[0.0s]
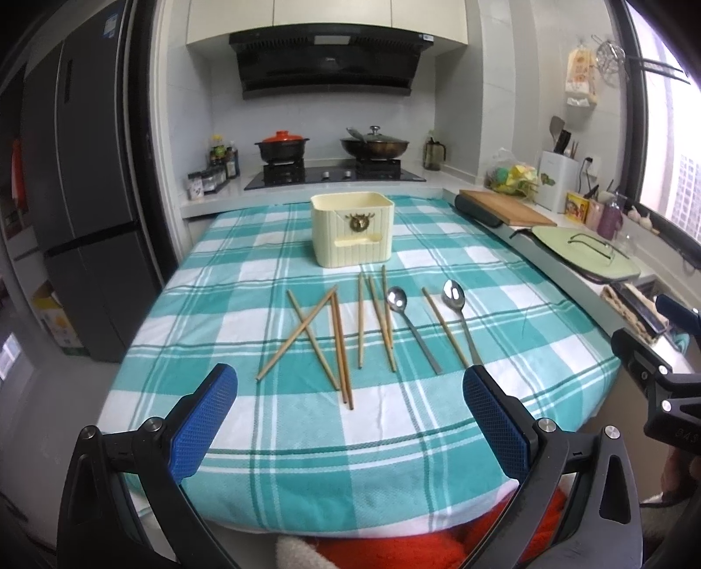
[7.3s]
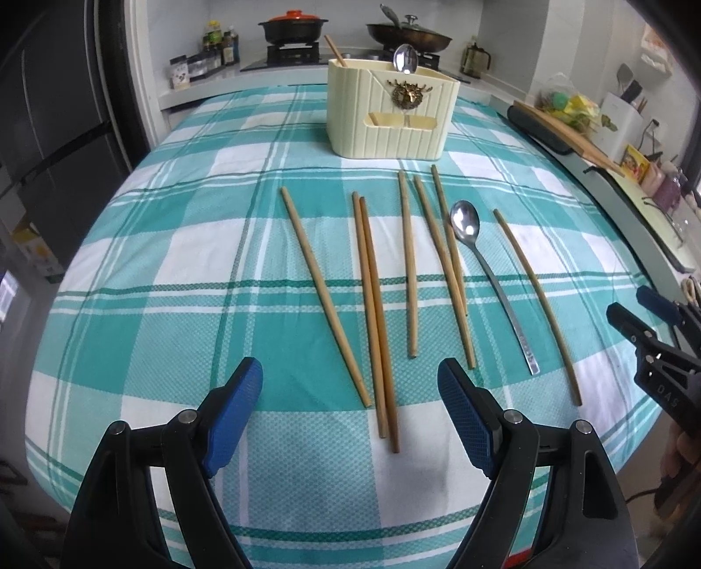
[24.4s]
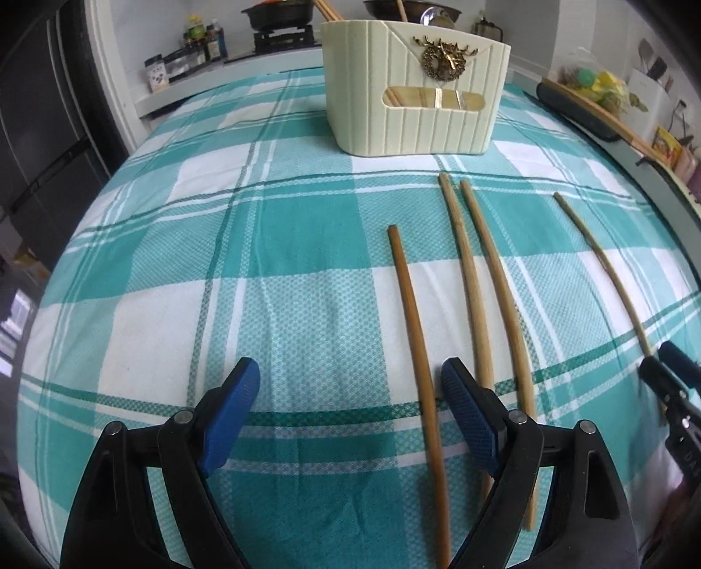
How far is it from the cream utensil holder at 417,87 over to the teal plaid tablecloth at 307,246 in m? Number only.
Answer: 0.154
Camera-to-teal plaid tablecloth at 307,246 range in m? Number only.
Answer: 0.159
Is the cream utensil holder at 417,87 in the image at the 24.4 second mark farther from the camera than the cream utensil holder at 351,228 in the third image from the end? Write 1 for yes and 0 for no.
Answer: 0
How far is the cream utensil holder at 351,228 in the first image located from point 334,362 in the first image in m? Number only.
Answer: 0.273
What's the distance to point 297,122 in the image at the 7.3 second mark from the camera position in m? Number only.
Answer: 0.398
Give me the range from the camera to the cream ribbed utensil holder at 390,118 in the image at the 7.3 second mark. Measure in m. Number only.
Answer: 0.280
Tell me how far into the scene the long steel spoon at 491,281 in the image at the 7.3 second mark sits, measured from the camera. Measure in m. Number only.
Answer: 0.214
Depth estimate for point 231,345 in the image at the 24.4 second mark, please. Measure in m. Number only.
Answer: 0.125
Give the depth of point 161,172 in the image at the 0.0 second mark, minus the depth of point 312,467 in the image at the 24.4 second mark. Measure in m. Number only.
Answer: 0.609
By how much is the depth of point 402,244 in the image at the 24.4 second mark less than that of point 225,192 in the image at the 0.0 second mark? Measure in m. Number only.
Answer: 0.799
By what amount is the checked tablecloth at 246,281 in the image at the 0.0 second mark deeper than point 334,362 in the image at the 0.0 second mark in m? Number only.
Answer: 0.170
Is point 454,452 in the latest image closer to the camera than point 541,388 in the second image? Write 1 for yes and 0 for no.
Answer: 1
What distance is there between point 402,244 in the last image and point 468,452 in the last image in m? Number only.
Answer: 0.119
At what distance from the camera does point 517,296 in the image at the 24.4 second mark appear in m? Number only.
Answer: 0.135
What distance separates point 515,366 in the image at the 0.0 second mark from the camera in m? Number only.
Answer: 0.321
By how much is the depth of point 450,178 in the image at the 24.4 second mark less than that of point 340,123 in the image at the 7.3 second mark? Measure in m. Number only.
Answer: 0.092
